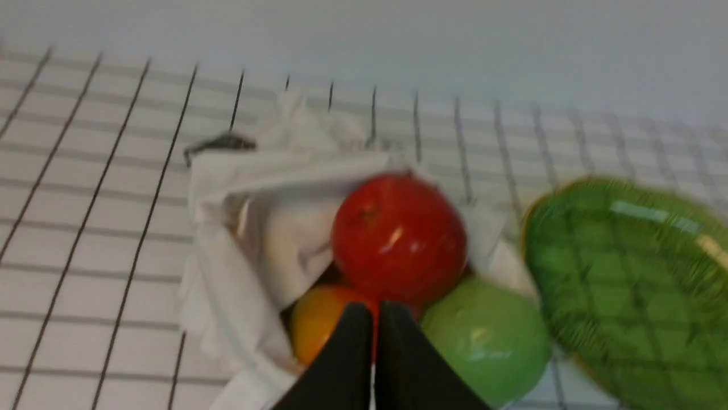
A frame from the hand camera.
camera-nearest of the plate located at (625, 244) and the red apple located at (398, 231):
the red apple
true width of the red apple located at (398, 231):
3.1 inches
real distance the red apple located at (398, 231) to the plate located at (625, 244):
12.5 inches
